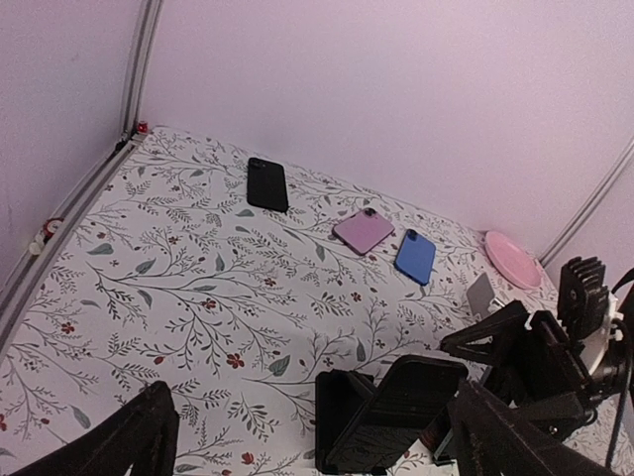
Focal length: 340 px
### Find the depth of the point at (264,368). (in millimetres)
I'd estimate 338 mm.

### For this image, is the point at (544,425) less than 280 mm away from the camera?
Yes.

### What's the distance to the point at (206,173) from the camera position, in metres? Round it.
It's roughly 0.55 m from the lens.

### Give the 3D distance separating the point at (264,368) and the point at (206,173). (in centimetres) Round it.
Just about 35 cm.

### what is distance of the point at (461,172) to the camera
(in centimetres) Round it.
Somewhere near 72 cm.

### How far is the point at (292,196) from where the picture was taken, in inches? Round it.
Somewhere near 24 in.

